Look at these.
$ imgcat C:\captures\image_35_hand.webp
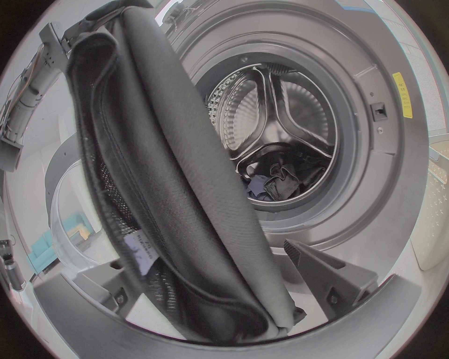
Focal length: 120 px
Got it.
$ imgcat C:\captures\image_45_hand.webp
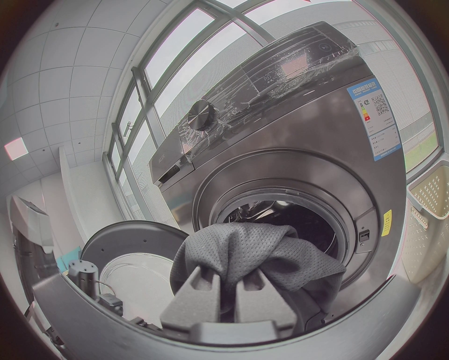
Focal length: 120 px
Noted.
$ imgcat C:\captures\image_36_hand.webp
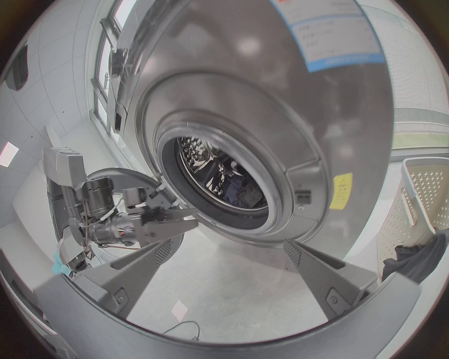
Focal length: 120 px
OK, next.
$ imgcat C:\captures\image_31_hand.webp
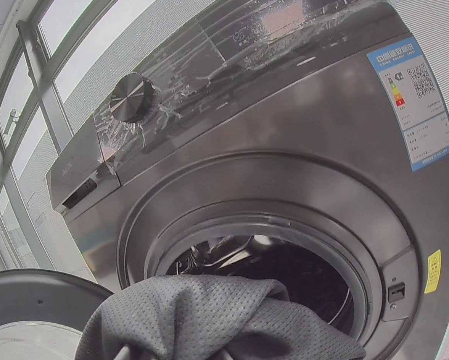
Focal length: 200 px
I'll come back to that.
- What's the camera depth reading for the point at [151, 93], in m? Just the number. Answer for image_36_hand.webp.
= 0.145
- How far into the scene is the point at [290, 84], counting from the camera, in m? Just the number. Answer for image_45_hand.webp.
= 0.128
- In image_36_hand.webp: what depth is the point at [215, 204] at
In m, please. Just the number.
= 0.420
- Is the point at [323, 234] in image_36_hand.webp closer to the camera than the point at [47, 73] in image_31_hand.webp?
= Yes.
